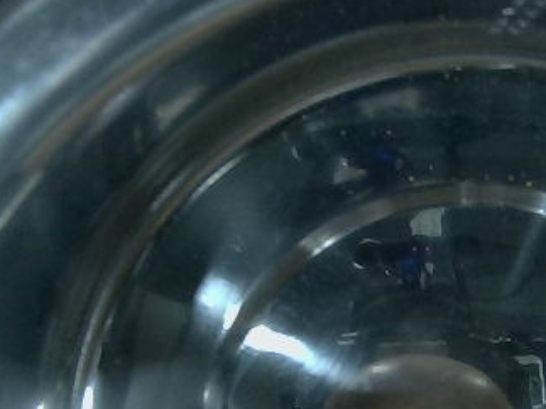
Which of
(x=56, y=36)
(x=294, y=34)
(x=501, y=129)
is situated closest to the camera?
(x=56, y=36)

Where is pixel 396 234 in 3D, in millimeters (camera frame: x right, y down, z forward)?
(31, 7, 194)

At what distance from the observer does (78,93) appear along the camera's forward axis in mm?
119

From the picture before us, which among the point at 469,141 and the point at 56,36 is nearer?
the point at 56,36

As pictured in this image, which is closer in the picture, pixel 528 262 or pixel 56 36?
pixel 56 36

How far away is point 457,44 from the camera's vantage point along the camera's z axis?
0.16 metres

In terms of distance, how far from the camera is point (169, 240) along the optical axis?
18.2 cm

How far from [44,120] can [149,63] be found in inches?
0.68

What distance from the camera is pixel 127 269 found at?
0.579 ft

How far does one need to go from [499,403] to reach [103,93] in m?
0.12

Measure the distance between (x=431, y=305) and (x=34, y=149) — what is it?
109 mm

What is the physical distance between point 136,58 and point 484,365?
0.12 m

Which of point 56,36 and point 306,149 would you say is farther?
point 306,149

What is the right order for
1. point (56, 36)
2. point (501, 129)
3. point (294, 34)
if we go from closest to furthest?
point (56, 36) < point (294, 34) < point (501, 129)

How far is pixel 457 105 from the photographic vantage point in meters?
0.17

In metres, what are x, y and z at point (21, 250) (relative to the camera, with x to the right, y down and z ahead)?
(-0.042, 0.008, 0.138)

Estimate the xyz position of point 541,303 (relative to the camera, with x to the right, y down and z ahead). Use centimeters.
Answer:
(6.7, 2.5, 18.9)

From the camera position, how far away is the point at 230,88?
6.13 inches

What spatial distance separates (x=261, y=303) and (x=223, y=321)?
0.034 feet

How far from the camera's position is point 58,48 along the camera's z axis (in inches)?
4.47

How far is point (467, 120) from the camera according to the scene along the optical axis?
17.7 centimetres

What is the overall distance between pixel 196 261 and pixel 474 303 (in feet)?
0.23

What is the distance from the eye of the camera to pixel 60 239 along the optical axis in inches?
5.81
